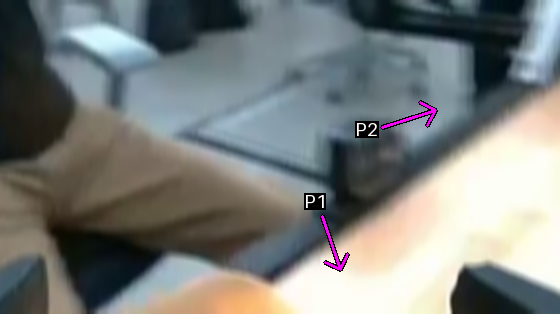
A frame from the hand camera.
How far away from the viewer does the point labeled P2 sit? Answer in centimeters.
290.1 cm

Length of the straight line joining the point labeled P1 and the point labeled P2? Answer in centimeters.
259.0 cm

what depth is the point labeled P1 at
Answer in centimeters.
40.1 cm

